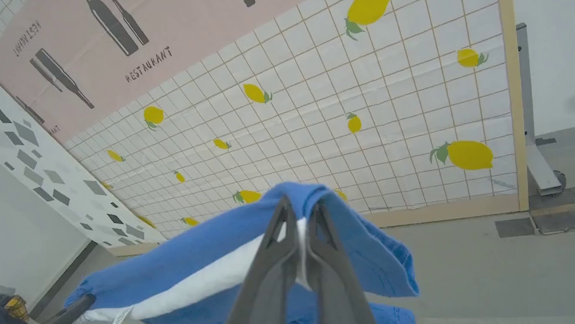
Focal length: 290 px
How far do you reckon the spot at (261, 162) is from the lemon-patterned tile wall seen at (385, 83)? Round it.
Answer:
37 centimetres
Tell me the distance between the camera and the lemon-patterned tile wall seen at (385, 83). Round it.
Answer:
57 centimetres
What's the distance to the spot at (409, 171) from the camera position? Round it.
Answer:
68 centimetres
